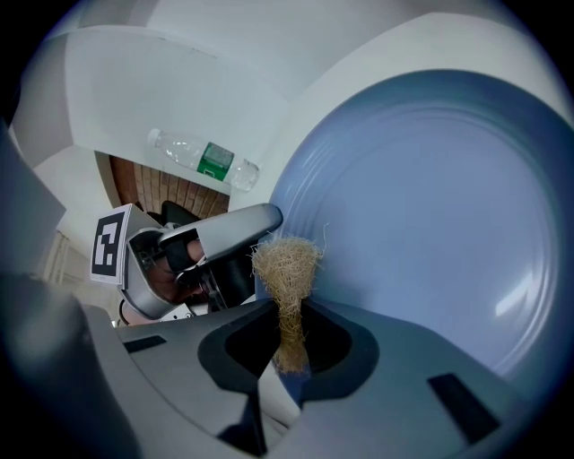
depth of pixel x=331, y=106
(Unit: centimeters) 15.8 centimeters
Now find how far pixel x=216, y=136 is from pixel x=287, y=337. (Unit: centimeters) 48.9 centimeters
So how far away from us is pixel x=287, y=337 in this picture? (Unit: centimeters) 9.4 centimeters
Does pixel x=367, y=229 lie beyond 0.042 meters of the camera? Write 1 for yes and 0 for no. 1
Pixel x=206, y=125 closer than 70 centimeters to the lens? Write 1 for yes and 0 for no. 1
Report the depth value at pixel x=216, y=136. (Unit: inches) 13.2 inches
